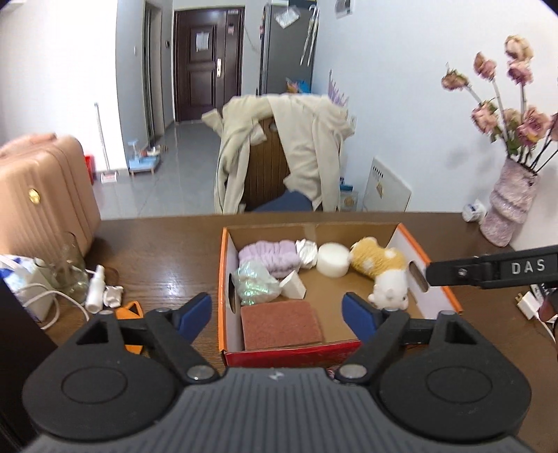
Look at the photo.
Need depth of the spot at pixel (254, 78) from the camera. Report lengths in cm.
Approx. 364.4cm
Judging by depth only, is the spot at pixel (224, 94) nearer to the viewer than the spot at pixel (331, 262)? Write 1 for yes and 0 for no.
0
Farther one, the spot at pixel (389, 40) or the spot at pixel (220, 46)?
The spot at pixel (220, 46)
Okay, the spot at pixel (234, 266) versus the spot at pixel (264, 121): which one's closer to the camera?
The spot at pixel (234, 266)
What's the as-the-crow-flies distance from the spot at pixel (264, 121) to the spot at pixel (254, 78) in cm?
Approx. 340.8cm
